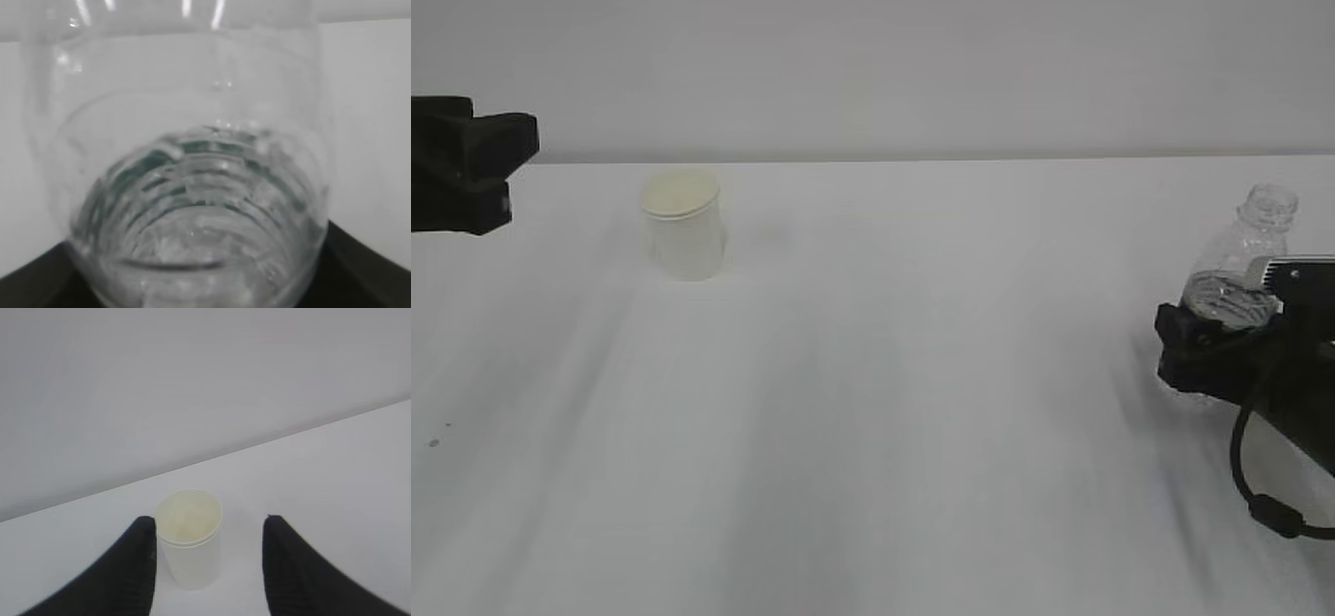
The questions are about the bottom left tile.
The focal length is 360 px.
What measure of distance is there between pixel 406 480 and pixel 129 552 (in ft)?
1.599

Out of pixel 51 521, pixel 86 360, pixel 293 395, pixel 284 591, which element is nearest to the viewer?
pixel 284 591

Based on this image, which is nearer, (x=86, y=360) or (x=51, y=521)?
(x=86, y=360)

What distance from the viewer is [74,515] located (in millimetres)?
491

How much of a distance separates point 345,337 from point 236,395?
0.180 meters

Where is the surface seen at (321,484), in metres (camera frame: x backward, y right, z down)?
(-0.496, 0.158, 0.031)

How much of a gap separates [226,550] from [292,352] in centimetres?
29.0

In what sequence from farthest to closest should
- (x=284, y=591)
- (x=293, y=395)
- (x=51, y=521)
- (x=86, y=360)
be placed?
(x=293, y=395) > (x=51, y=521) > (x=86, y=360) > (x=284, y=591)

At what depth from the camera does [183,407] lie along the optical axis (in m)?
0.507

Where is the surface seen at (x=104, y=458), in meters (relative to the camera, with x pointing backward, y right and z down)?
(-0.517, -0.144, -0.005)

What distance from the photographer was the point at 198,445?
22.15 inches

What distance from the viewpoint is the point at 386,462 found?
1.708 feet

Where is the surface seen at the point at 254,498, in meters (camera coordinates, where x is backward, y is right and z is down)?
(-0.485, 0.066, 0.049)

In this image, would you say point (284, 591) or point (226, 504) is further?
point (226, 504)

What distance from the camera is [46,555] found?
0.440 m

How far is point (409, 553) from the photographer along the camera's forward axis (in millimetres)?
399

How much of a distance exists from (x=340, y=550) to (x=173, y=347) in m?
0.307

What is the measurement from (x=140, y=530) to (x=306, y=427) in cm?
56.0

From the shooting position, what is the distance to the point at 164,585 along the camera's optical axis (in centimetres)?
39.4

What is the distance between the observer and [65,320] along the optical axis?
379 millimetres

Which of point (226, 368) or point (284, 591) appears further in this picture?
point (226, 368)

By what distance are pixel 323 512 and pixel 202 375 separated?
236 mm

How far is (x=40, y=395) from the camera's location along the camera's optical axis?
424 millimetres
